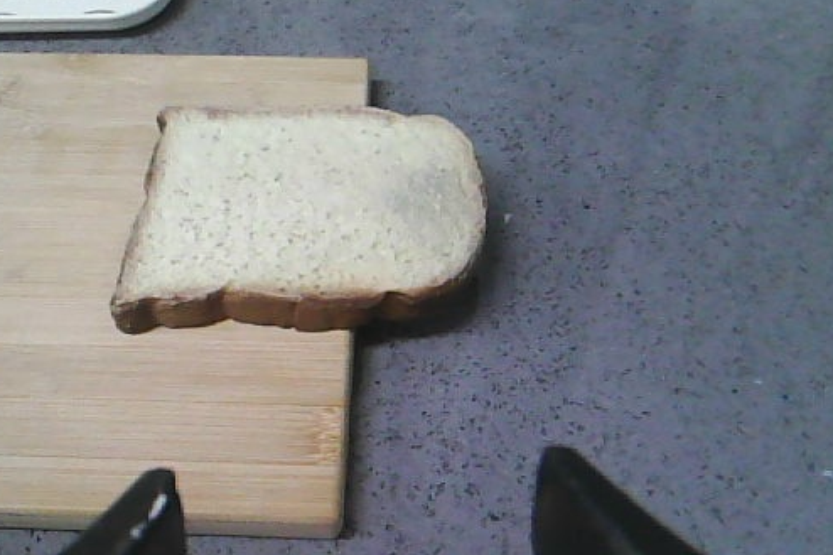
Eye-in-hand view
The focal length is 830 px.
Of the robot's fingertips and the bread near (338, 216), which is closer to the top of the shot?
the bread near (338, 216)
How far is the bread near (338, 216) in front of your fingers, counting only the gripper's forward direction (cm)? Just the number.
21.5
